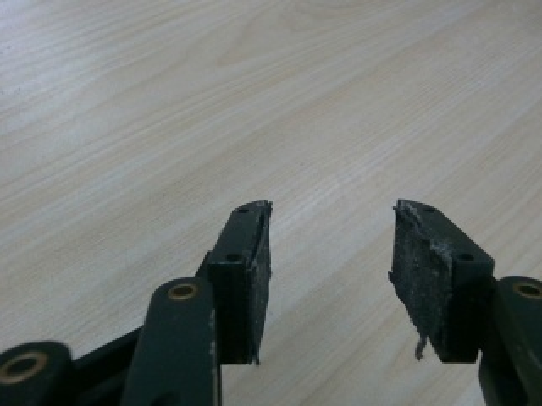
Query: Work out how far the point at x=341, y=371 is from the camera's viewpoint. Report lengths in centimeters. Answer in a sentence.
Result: The point at x=341, y=371 has a depth from the camera of 13.2 cm.
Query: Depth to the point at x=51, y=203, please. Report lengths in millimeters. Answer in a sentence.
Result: Along the camera's viewing axis, the point at x=51, y=203 is 162 mm out.
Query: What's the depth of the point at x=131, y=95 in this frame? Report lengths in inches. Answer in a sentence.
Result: Looking through the camera, the point at x=131, y=95 is about 7.8 in away.
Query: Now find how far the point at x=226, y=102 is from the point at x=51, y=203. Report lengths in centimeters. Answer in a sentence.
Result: The point at x=51, y=203 and the point at x=226, y=102 sit about 9.5 cm from each other.
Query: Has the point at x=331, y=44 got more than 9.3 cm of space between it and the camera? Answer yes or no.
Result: yes
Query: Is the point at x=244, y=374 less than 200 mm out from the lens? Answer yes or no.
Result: yes
